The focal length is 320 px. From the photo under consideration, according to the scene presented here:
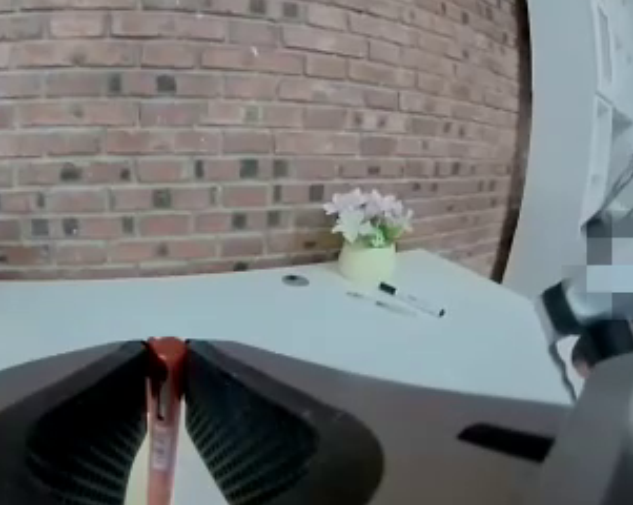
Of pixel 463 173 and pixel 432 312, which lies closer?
pixel 432 312

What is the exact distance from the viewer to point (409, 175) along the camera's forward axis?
37.50 inches

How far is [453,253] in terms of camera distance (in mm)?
1218

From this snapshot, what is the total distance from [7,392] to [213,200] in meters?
0.628

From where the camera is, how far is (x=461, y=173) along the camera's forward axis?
1.100m

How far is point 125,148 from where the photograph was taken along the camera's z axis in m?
0.500

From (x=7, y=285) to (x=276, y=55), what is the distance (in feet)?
2.494

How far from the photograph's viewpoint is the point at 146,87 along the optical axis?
0.480m

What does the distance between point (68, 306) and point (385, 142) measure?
0.841 metres

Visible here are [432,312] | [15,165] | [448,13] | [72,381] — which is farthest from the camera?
[448,13]

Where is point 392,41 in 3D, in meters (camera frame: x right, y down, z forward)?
(0.241, -0.531, 0.774)

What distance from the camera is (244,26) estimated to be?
1.795ft

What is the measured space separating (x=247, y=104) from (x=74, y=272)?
1.703ft

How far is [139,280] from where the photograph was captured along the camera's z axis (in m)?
0.591

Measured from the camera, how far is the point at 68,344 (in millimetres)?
371

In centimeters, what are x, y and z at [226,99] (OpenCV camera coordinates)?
(-16.6, -30.9, 58.1)

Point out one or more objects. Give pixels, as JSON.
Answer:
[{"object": "red pen", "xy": [158, 432]}]

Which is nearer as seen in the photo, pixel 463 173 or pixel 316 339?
pixel 316 339
